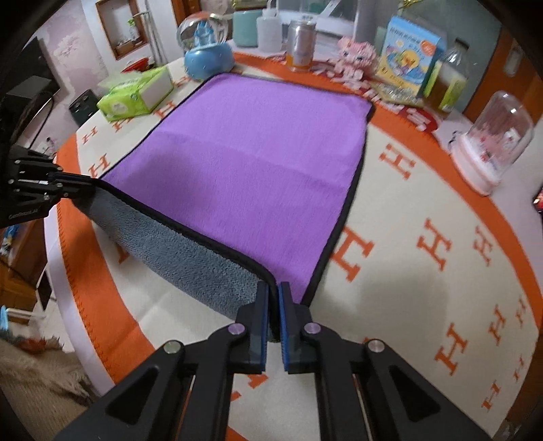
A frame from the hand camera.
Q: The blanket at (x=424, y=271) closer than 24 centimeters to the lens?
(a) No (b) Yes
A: b
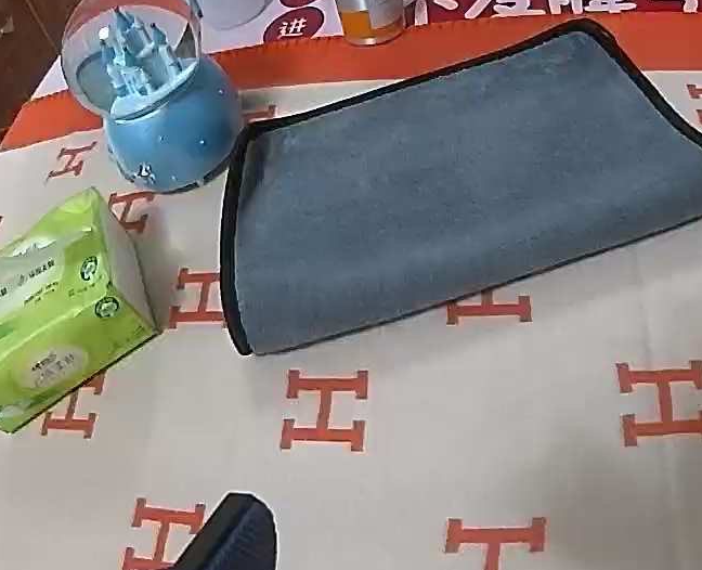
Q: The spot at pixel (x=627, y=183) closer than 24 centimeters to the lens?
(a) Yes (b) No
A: b
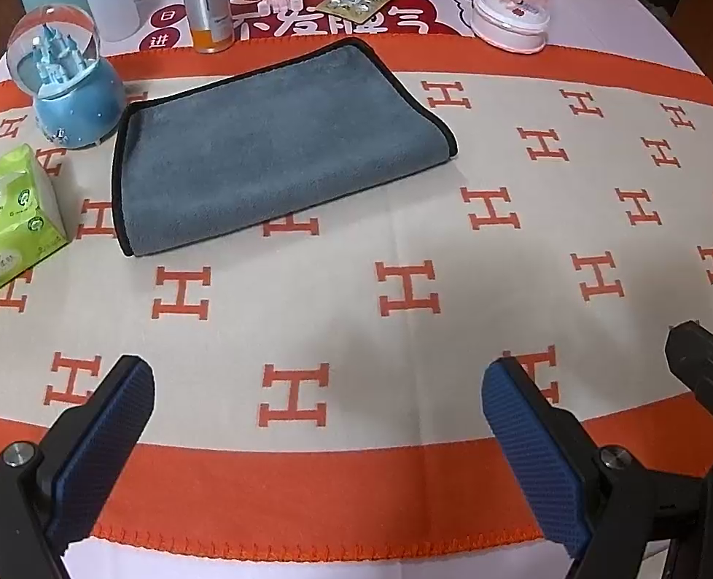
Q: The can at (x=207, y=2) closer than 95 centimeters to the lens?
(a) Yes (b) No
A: a
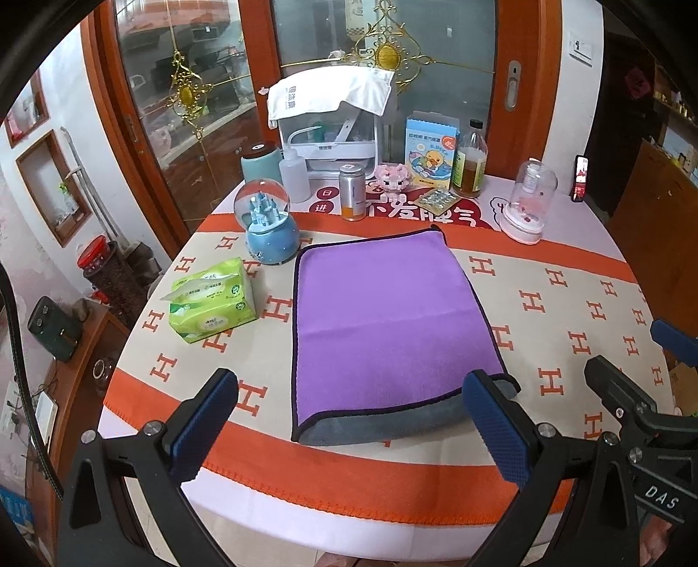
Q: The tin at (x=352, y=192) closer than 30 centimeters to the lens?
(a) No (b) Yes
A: a
